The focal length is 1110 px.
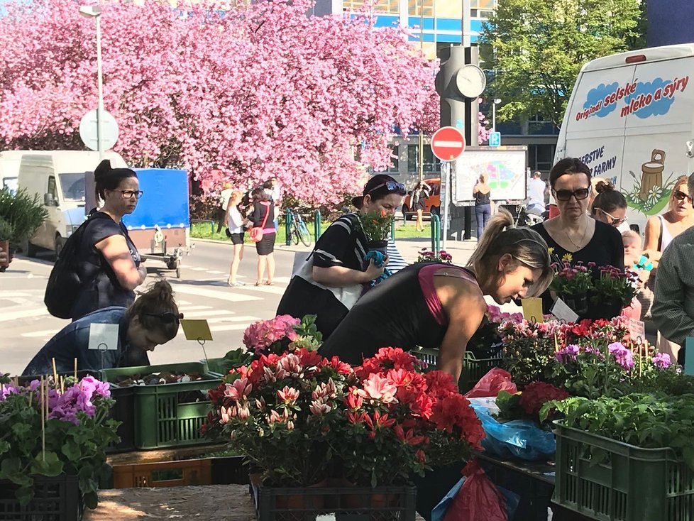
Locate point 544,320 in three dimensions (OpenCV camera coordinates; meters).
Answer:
(0.88, 0.27, 4.91)

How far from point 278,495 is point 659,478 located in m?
1.01

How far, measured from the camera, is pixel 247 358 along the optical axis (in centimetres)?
456

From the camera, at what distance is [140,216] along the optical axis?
21547 millimetres

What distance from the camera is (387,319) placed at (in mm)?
3936

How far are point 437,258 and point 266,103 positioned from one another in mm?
28743

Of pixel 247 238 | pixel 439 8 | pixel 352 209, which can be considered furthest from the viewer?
pixel 439 8

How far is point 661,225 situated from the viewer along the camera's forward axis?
8250 mm

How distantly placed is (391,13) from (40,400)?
222 ft

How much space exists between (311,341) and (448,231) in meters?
24.7

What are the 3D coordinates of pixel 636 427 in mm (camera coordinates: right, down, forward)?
(793, 458, 3043)

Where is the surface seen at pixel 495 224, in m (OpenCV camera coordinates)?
(0.57, -0.14, 4.22)

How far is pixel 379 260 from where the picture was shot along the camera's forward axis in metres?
5.87

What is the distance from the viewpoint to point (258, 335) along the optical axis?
458 centimetres

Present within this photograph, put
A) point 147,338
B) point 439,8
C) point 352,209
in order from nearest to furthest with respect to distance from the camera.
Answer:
point 147,338
point 352,209
point 439,8

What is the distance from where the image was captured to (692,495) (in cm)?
301

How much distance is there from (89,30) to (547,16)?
2734 cm

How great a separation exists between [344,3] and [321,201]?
1313 inches

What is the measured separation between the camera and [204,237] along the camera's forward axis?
31719 millimetres

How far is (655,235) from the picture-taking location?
27.0ft

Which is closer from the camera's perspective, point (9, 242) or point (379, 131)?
point (9, 242)

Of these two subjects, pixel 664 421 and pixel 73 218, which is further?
pixel 73 218
